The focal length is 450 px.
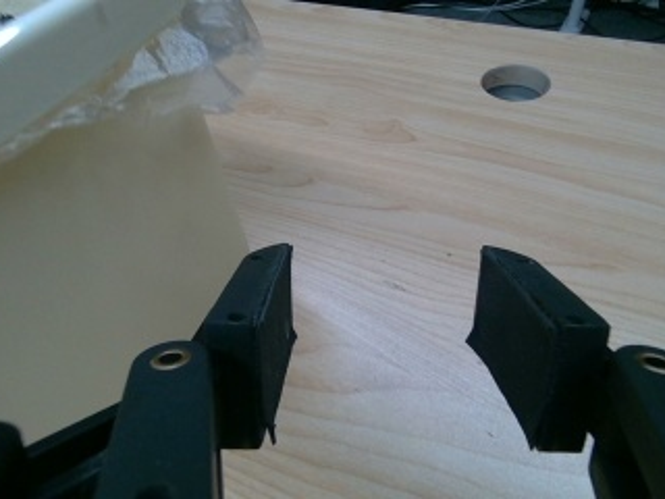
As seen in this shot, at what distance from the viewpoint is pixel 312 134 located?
325 millimetres

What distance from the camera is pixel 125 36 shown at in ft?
0.399

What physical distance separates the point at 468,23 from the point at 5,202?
1.306ft

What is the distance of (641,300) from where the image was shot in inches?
8.29

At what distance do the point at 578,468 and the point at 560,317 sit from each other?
13.9cm

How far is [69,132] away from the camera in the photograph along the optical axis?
0.419 ft

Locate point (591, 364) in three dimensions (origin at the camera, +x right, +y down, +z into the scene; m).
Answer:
(0.040, 0.018, 0.068)

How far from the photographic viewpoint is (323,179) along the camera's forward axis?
0.961 feet

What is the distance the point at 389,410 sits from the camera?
7.66 inches

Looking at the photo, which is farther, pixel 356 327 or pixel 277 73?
pixel 277 73

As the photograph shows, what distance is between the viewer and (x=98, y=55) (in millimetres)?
117

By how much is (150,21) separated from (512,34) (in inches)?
13.64

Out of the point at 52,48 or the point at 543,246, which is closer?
the point at 52,48

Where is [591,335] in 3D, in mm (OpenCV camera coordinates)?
(39, 13, 67)

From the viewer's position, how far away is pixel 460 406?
0.192 metres

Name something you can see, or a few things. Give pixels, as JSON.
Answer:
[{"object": "clear plastic liner", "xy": [208, 53]}]

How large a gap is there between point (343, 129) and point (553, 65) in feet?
0.569

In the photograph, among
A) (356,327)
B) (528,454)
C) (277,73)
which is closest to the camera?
(528,454)
